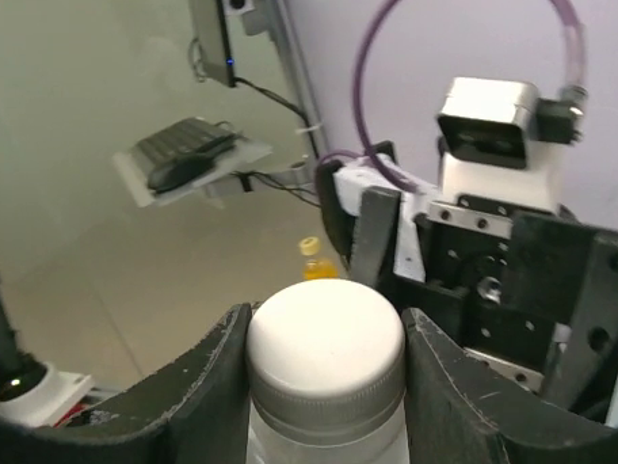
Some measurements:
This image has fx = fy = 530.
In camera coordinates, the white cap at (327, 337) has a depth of 13 centimetres.
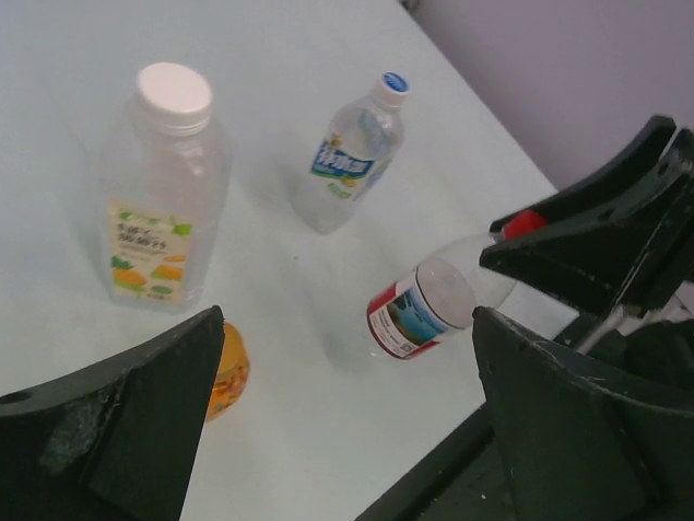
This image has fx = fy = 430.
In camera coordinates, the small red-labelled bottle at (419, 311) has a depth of 32 centimetres.
